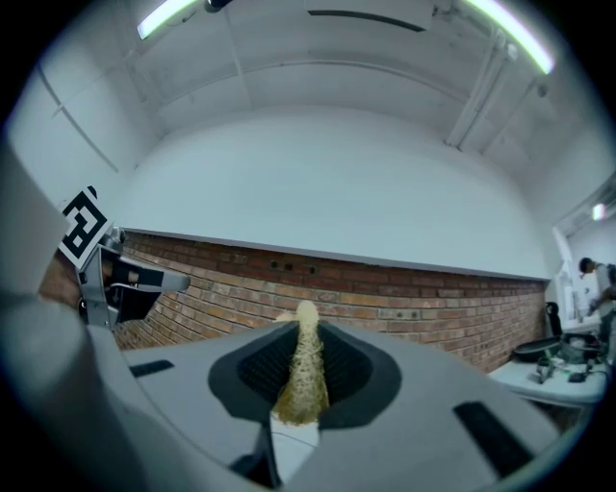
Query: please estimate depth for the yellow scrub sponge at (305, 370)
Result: 8.5 centimeters from the camera.
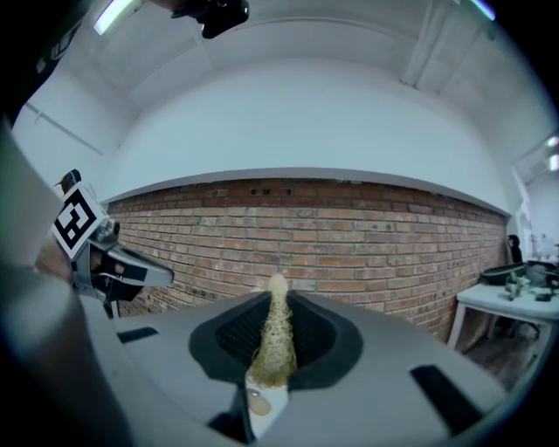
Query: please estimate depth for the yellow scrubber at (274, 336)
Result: 8.5 centimeters from the camera.
